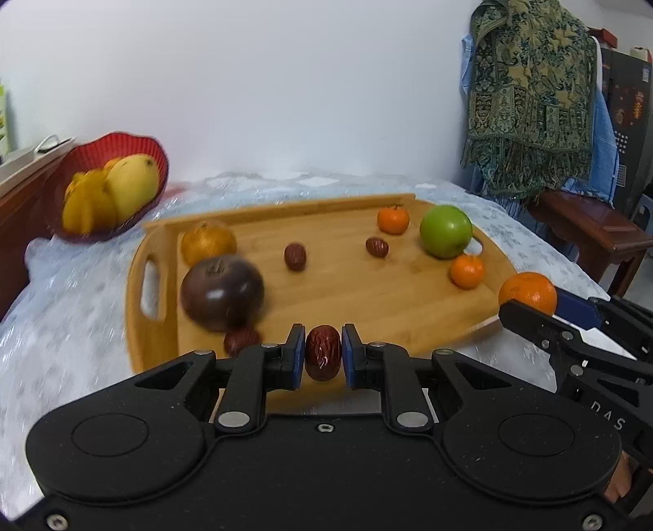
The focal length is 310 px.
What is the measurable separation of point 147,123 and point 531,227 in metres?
0.952

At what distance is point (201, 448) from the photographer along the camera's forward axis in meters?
0.048

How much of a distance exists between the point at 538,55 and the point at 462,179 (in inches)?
17.62

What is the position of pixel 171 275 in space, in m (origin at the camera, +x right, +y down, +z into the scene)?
(-0.142, 0.018, 0.257)

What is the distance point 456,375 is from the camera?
0.078 m

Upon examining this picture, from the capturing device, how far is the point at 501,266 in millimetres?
286

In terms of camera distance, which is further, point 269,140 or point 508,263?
point 269,140

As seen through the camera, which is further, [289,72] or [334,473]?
[289,72]

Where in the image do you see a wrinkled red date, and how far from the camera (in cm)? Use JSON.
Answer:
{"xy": [323, 351], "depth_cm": 13.7}

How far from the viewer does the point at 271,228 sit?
0.353 meters

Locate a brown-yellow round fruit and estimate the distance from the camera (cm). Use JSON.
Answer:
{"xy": [208, 241], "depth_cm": 24.9}

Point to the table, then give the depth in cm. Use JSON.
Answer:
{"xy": [73, 310], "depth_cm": 22.1}

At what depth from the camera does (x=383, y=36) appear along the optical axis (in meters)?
0.525

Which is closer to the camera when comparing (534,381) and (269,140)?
(534,381)

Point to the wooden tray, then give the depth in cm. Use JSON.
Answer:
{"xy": [367, 294], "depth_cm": 26.9}

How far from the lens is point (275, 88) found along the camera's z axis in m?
0.543

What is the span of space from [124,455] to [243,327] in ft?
0.549

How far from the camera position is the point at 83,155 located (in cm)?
36.7

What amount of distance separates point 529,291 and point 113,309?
0.333 metres

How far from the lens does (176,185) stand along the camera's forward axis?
0.531 m

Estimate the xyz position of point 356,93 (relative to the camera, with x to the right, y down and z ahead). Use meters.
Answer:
(0.070, -0.355, 0.592)

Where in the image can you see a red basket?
(155, 159)

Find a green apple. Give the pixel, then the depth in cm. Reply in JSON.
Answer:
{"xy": [445, 230], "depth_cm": 29.9}
